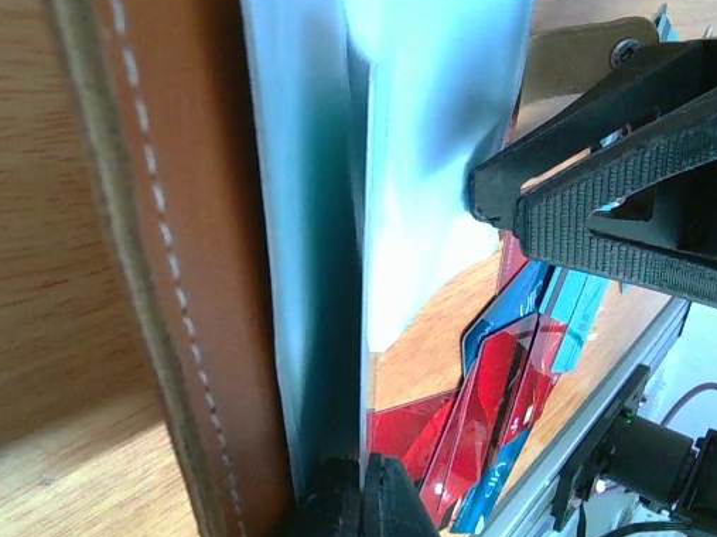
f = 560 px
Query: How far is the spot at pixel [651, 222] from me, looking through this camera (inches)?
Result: about 6.8 in
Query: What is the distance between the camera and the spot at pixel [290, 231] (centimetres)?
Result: about 8.0 cm
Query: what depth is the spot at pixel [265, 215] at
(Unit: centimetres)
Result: about 7.7 cm
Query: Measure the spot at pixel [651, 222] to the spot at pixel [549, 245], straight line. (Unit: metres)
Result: about 0.063 m
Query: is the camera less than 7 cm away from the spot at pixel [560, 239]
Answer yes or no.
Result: no
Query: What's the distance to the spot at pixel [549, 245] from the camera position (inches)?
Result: about 5.1 in
